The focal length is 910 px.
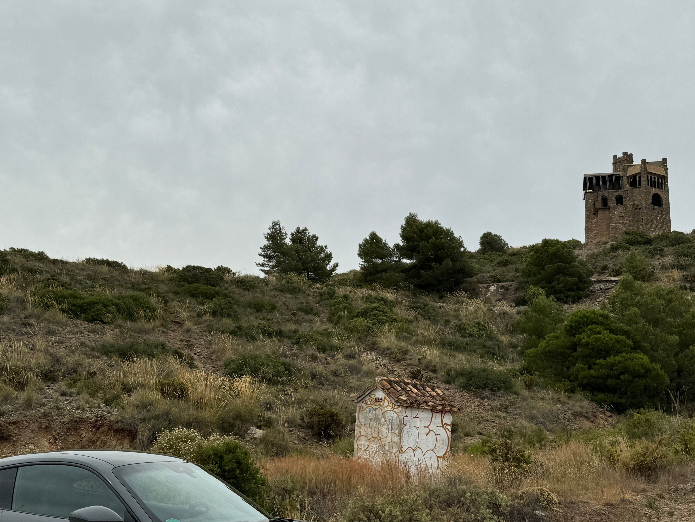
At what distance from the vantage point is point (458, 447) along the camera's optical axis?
835 inches

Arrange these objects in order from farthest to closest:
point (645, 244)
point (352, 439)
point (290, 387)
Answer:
point (645, 244)
point (290, 387)
point (352, 439)

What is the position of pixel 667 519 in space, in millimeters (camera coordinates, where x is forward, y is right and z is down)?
(14371, 4978, 4045)

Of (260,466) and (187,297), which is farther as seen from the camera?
(187,297)

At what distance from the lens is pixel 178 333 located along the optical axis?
3097cm

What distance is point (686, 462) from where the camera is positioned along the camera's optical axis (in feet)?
56.6

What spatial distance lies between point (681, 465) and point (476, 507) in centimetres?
645

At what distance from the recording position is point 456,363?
102ft

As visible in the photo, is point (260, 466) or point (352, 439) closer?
point (260, 466)

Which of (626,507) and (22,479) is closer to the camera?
(22,479)

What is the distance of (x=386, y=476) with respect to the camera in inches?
551

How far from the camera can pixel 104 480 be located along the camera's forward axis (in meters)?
5.17

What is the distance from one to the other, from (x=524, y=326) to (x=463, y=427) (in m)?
13.8

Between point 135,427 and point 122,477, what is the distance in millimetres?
15301

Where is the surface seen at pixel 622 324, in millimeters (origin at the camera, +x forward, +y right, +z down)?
(30840, 9034, 2169)

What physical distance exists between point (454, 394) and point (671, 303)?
930 centimetres

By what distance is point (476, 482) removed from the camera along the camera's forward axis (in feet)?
46.0

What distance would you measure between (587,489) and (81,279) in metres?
27.7

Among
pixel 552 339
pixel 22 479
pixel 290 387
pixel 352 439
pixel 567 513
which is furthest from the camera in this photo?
pixel 552 339

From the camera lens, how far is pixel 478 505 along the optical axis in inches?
491

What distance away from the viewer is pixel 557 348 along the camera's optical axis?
101ft

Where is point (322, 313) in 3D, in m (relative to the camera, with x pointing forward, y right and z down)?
(38.85, -1.08, 2.27)

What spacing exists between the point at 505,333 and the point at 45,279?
1981 cm
